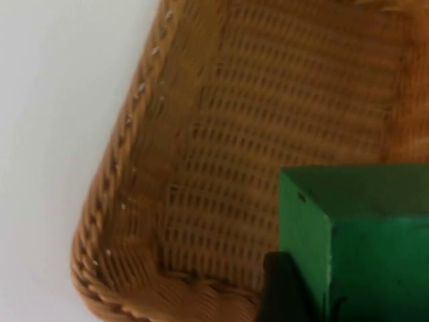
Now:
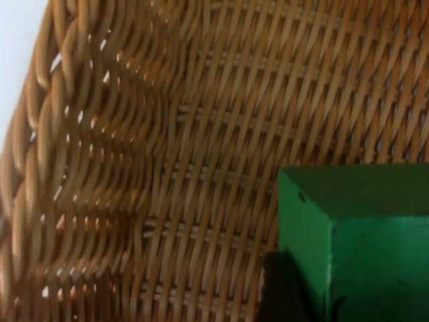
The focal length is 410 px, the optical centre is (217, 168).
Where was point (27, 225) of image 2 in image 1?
[126, 162]
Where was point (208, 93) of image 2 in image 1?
[214, 114]
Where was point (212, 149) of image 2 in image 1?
[215, 145]
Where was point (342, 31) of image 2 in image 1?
[292, 85]
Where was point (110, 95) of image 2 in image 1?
[165, 107]
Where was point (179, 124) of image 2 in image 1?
[196, 130]
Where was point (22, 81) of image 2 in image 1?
[104, 101]
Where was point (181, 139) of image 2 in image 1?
[197, 138]
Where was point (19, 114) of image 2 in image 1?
[127, 110]
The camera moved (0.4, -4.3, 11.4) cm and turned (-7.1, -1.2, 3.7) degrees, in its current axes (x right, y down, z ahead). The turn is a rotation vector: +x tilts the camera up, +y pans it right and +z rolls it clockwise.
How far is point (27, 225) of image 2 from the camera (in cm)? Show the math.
Same point in image 1: (126, 162)
Lens distortion: small
With the camera's turn undone = (126, 162) rotated by (7.1, 1.2, -3.7) degrees = (132, 117)
Parallax in y = 117 - 225 = -108 px
Pixels from centre = 117 - 168 = -51 px
Depth = (focal length * move down - pixels from centre * move ahead) / parallax = (410 * (-4.3) - (-51) * 11.4) / (-108) = (-1763 - (-581.4)) / (-108) = -1181.6 / (-108) = 10.9 cm
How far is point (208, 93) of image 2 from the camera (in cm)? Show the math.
Same point in image 1: (214, 114)
Lens distortion: small
With the camera's turn undone = (214, 114) rotated by (7.1, 1.2, -3.7) degrees = (217, 61)
Parallax in y = 61 - 93 = -32 px
Pixels from centre = 61 - 168 = -107 px
Depth = (focal length * move down - pixels from centre * move ahead) / parallax = (410 * (-4.3) - (-107) * 11.4) / (-32) = (-1763 - (-1219.8)) / (-32) = -543.2 / (-32) = 17.0 cm
